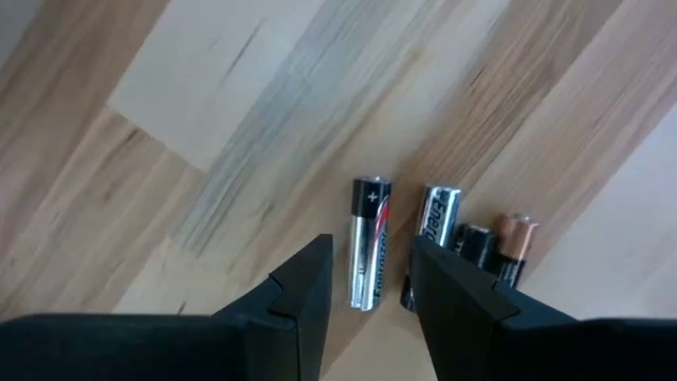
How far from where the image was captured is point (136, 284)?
0.449 feet

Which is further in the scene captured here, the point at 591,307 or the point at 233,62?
the point at 591,307

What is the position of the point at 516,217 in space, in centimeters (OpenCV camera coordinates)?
(6.9, 0.9, 13.4)

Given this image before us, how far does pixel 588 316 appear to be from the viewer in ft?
0.489

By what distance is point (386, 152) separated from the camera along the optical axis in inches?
5.20

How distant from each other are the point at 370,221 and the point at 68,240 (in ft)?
0.387

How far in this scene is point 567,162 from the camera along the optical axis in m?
0.136

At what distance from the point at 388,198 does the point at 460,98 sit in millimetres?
47

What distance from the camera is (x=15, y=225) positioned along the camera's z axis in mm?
130

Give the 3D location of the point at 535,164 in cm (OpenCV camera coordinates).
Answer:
(7.7, -1.2, 13.6)

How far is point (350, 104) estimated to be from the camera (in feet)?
0.421

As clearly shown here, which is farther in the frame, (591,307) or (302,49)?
(591,307)

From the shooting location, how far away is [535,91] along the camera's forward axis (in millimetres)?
131

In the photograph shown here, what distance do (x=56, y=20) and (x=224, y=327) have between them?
0.464ft

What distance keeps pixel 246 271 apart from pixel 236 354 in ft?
0.352

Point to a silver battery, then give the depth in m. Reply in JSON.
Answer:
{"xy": [371, 212], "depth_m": 0.124}

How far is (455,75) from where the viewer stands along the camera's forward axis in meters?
0.128
